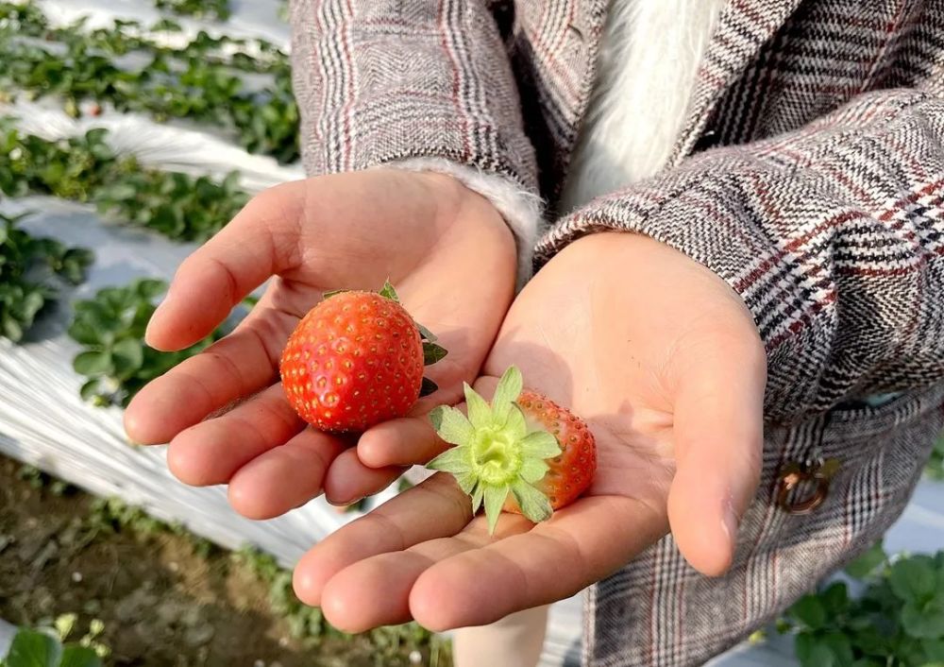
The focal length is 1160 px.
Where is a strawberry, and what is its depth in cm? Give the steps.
Position in the image: (515, 451)
Edge pixels: (430, 419), (591, 477)
Size in the image = sqrt((591 - 430)^2 + (477 - 419)^2) = 171 px
True size: about 4.6 cm
Depth = focal length * true size / size in the image = 1160 * 4.6 / 171 = 31.2 cm
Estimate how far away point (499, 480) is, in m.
0.308
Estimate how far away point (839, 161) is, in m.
0.340
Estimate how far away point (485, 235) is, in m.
0.393
